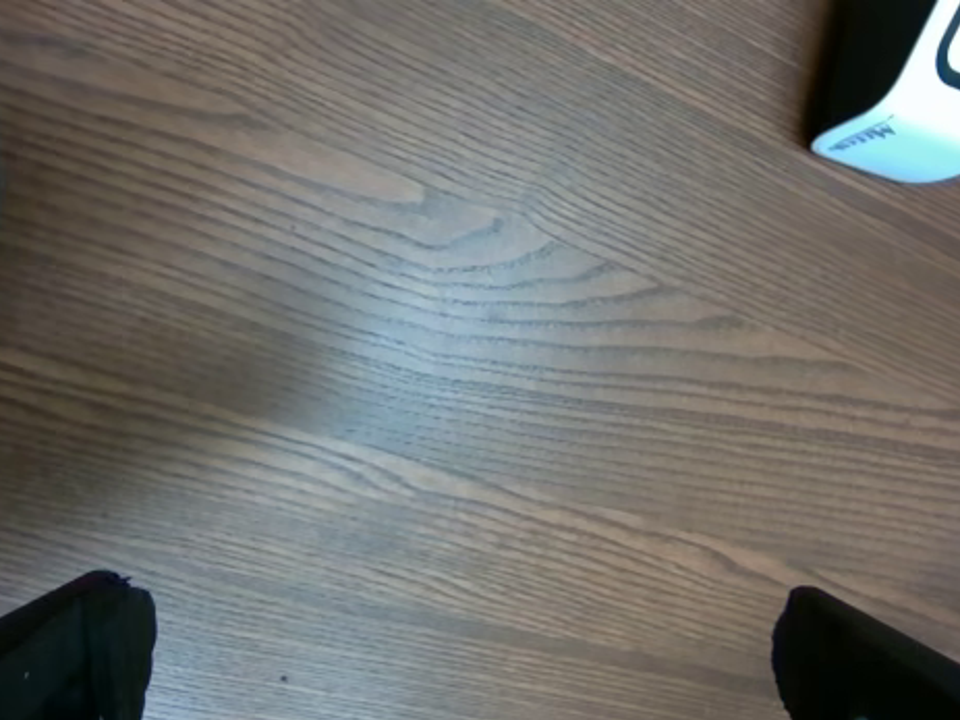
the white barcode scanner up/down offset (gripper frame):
up by 6 centimetres
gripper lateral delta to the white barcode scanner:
right by 22 centimetres
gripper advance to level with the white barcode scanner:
26 centimetres
